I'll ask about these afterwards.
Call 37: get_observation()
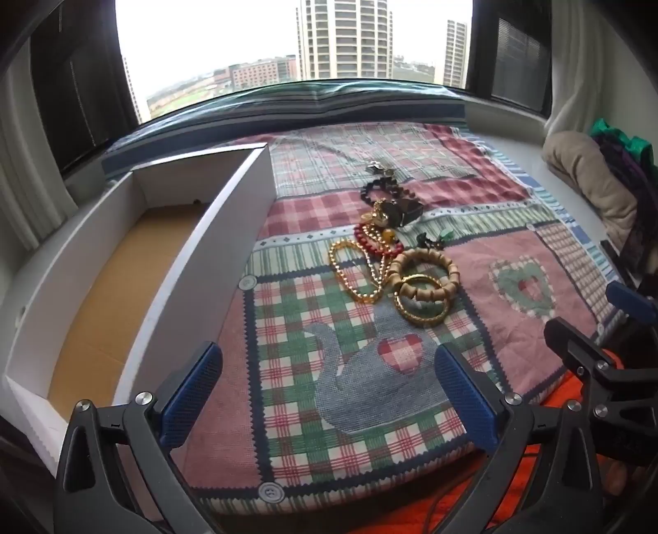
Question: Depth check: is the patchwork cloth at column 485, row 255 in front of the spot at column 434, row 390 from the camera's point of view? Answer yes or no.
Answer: No.

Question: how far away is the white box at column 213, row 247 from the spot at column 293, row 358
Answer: 136 millimetres.

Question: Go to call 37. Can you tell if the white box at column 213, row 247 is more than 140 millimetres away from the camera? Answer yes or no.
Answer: Yes.

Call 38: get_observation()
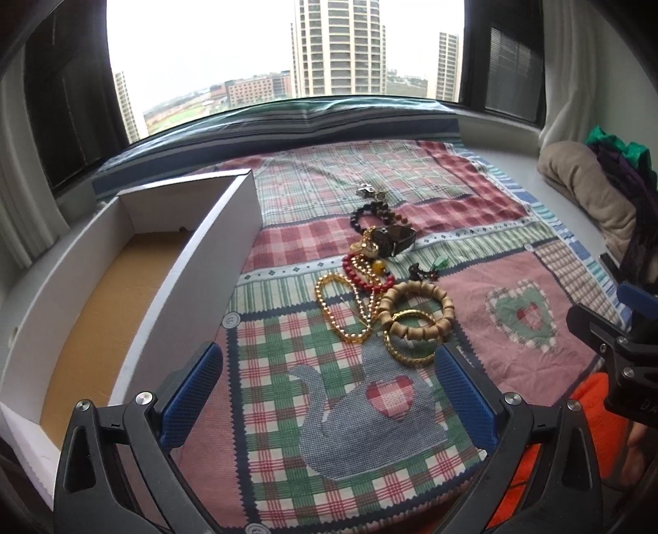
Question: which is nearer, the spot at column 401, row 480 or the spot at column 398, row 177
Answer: The spot at column 401, row 480.

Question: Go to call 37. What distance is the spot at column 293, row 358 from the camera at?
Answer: 238 millimetres.

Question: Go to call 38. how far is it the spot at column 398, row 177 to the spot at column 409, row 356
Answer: 396 millimetres.

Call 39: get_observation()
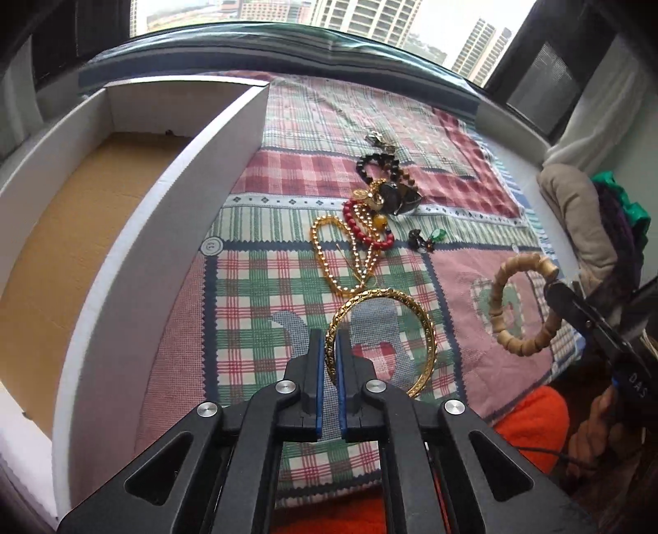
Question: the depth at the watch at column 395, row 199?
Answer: 297 millimetres.

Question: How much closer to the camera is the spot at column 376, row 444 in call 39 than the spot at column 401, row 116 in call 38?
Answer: 449 millimetres.

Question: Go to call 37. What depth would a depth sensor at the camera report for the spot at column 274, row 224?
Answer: 370 millimetres.

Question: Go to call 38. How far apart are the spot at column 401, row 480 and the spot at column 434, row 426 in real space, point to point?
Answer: 59 millimetres.

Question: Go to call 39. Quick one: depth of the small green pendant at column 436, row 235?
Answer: 322 millimetres.

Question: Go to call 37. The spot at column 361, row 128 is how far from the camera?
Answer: 613 millimetres.

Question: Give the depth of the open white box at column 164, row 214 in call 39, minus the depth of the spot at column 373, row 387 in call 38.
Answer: -76 millimetres.

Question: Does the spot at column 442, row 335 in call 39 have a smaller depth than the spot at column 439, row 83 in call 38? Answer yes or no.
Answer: Yes.

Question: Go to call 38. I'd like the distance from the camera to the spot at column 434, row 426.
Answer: 188 millimetres.

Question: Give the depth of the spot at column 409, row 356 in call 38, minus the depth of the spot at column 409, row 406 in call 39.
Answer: 170 millimetres.

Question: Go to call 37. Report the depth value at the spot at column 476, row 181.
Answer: 443 millimetres.

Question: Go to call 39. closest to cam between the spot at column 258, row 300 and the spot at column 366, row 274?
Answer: The spot at column 258, row 300.

